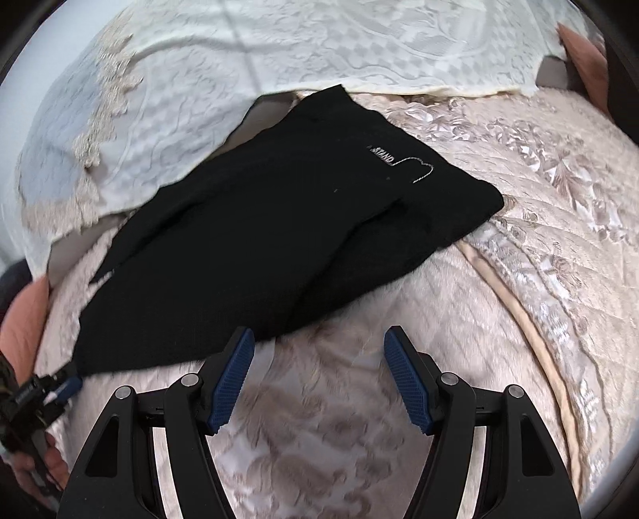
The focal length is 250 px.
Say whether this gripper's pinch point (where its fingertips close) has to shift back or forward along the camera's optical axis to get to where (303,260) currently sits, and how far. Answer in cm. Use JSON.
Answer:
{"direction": "forward", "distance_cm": 2.6}

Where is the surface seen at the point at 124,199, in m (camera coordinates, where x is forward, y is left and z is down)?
(0.433, 0.457, -0.161)

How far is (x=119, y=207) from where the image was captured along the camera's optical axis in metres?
0.446

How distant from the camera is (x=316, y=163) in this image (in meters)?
0.224

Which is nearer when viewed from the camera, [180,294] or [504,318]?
[504,318]

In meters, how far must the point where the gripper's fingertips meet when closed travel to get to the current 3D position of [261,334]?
0.037

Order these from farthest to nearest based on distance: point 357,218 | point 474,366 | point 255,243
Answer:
point 255,243 → point 357,218 → point 474,366

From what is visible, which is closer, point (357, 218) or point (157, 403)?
point (157, 403)

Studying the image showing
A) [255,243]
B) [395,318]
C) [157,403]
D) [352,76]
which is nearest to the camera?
[157,403]

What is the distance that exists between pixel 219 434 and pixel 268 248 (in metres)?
0.133

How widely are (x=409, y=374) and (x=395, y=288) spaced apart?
63 mm

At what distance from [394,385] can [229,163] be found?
0.342 metres

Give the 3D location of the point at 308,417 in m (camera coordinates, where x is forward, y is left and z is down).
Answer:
(0.109, 0.005, 0.076)

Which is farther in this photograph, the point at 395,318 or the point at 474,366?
the point at 395,318

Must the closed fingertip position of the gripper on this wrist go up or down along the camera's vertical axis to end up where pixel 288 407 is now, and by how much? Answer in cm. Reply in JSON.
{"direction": "down", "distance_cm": 3.7}

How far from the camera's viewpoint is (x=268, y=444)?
0.344 feet

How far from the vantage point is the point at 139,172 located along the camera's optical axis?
15.55 inches

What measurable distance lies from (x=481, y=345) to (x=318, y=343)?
8.9 centimetres

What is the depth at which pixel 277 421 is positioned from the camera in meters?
0.112

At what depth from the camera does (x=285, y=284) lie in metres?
0.149

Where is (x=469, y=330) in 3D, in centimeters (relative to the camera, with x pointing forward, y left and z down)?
(10.8, -7.9, 3.3)

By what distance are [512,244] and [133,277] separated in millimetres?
376

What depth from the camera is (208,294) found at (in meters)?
0.174

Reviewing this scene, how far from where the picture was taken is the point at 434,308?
0.401 ft

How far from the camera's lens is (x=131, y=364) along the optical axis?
0.167 metres

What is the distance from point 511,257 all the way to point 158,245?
1.142ft

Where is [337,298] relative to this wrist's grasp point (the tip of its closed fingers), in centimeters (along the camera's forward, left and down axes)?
(0.8, -1.0, -2.0)
